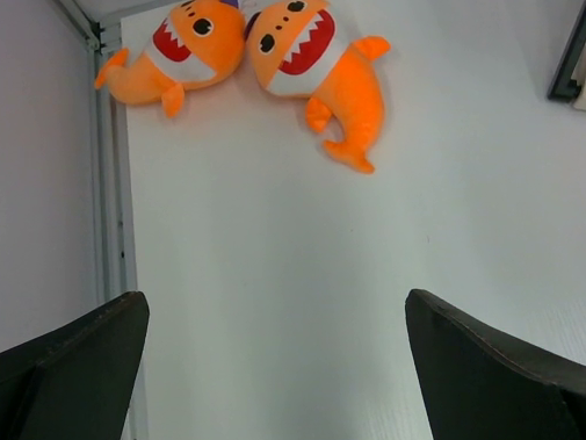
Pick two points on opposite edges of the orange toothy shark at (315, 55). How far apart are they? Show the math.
Physical size ≈ 18.9 cm
Opposite edges: (267, 7), (382, 122)
Apparent size = √((382 - 267)² + (122 - 7)²) = 163 px
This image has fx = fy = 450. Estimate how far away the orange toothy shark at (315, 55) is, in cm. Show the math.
Distance from the camera = focal length · physical size / apparent size = 450 · 18.9 / 163 = 52.2 cm
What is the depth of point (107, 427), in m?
0.116
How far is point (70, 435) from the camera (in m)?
0.096
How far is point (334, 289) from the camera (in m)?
0.513
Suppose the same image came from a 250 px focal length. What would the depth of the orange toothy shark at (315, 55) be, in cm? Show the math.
Distance from the camera = focal length · physical size / apparent size = 250 · 18.9 / 163 = 29.0 cm
